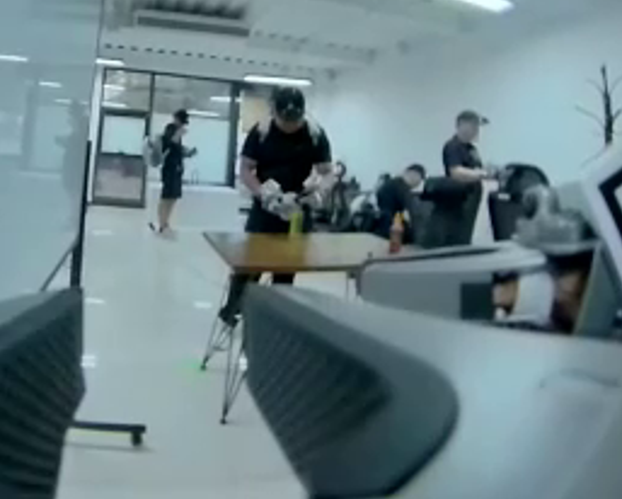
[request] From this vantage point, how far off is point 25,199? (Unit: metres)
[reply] 0.412 m.
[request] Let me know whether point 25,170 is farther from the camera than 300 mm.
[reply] Yes.
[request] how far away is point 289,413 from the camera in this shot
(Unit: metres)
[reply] 0.114 m.
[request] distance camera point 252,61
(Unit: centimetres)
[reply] 306.3 cm.
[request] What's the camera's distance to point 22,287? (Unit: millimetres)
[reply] 460 mm.
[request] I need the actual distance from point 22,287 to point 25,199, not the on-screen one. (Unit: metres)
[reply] 0.146 m.
